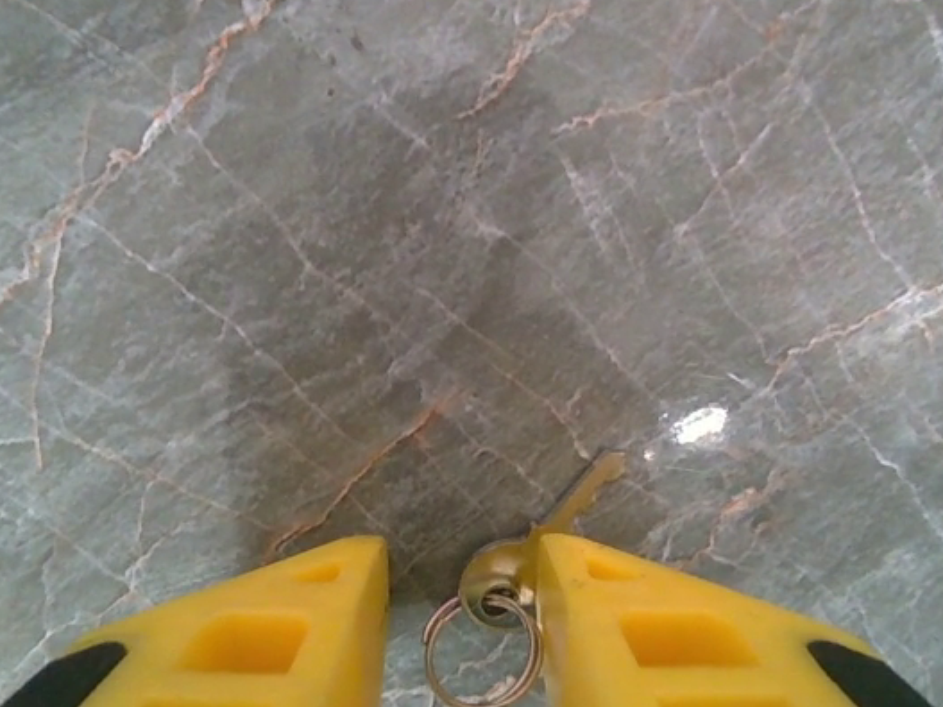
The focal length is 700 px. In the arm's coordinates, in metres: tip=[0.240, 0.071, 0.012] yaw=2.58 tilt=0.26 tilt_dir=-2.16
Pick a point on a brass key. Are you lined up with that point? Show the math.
Brass key: pixel (562, 507)
Going straight down, the gripper lands at: (464, 567)
Offset right in the picture: about 0.013 m
Offset up in the picture: about 0.007 m
Picture right, in the arm's axes = (cos(yaw), sin(yaw)) = (cos(2.58), sin(2.58)) = (-0.846, 0.533)
Picture up, in the arm's axes = (-sin(yaw), cos(yaw)) = (-0.533, -0.846)
Move = offset right * picture right + offset up * picture up = 0.013 * (-0.846, 0.533) + 0.007 * (-0.533, -0.846) = (-0.015, 0.001) m
New position = tip + move = (0.240, 0.071) + (-0.015, 0.001) = (0.225, 0.072) m
Distance to move = sqrt((-0.015)^2 + 0.001^2) = 0.015 m
Lined up (within 0.02 m)? 0.015 < 0.02, so yes
